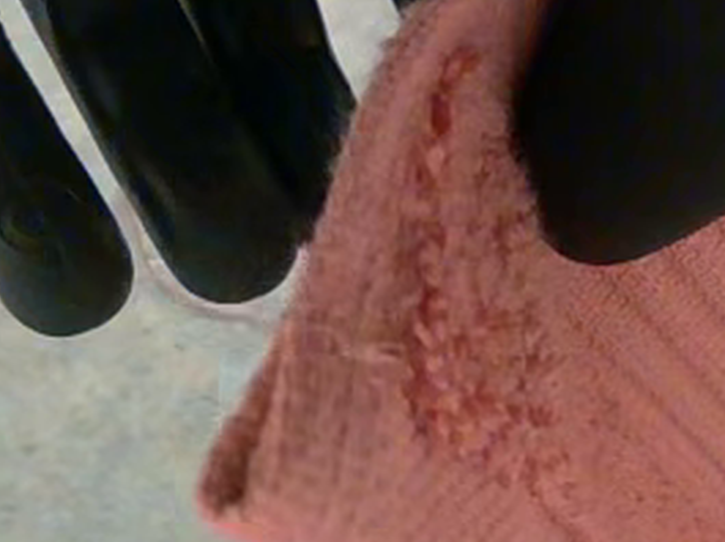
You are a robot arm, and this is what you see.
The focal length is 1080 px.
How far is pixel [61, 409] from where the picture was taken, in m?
about 0.599 m
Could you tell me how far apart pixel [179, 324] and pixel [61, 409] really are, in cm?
about 8.1 cm
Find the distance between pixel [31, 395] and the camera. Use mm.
about 597 mm
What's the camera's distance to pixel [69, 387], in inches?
about 23.6 in
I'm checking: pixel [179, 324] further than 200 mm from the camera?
yep
